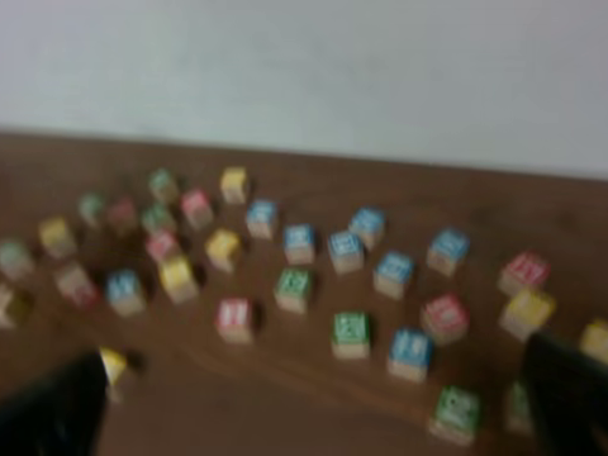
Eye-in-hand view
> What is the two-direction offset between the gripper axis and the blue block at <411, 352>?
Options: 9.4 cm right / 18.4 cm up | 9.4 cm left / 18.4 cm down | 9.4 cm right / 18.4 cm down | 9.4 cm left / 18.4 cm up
9.4 cm right / 18.4 cm down
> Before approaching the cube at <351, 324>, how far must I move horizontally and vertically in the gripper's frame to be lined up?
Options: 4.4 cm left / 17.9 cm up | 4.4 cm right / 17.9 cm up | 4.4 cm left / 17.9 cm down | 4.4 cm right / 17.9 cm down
4.4 cm right / 17.9 cm down
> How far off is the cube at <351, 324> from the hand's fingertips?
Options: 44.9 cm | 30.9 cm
30.9 cm
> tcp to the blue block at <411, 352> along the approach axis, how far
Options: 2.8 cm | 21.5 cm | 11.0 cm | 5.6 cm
21.5 cm
